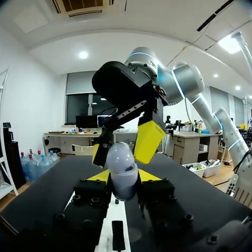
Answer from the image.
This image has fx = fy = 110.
Prompt: Nearer to camera: pixel (176, 126), or the smooth grey-white earbud case at (121, 167)?
Response: The smooth grey-white earbud case at (121, 167)

Prompt: Quick one: depth of pixel (102, 190)?
Response: 6.9 centimetres

Prompt: Pixel (67, 138) — depth?
Response: 263.7 centimetres

